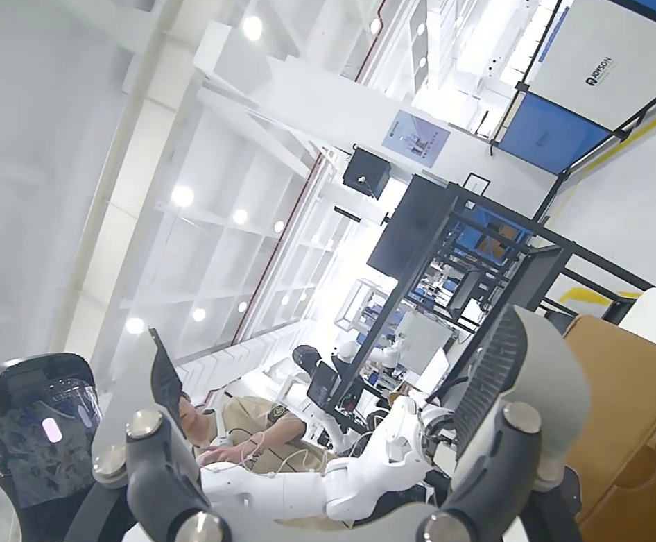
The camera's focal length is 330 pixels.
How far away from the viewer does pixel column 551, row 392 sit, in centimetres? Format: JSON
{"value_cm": 6.8}

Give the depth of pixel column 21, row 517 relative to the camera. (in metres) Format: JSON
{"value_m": 0.419}

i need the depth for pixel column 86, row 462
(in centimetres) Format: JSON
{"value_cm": 46.8}

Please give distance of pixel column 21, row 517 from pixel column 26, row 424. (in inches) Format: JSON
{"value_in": 5.1}

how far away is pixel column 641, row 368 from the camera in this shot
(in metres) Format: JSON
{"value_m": 0.319}

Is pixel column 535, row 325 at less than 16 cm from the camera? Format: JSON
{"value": true}

